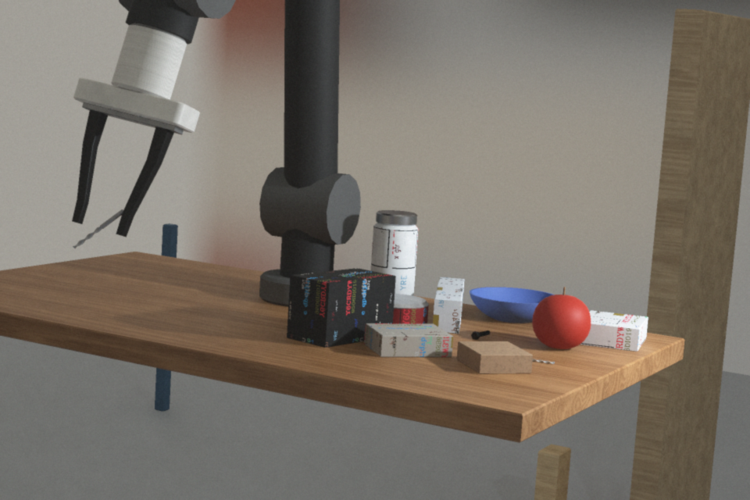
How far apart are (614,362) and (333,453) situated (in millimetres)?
2965

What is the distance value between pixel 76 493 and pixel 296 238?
2327 millimetres

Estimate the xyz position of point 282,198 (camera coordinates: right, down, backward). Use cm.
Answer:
(-12.5, -6.9, -193.7)

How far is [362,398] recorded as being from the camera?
1.525m

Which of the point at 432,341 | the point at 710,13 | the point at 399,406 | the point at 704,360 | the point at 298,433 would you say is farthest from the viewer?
the point at 298,433

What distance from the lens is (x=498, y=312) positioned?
1.905 meters

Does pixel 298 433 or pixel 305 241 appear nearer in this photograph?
pixel 305 241

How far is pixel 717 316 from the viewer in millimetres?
3927

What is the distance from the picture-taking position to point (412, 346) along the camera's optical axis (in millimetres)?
1665

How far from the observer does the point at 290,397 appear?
529.3cm

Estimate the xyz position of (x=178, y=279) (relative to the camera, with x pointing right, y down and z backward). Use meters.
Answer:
(-0.287, 0.043, -2.096)

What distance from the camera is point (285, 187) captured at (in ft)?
6.367

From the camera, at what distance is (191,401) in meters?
5.130

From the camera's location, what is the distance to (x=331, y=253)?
6.450ft

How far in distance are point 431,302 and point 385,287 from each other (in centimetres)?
29.5

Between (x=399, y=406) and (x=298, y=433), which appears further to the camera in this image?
(x=298, y=433)

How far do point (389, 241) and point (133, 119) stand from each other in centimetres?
47.5

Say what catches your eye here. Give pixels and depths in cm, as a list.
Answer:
- bowl [507, 308]: 189.3 cm
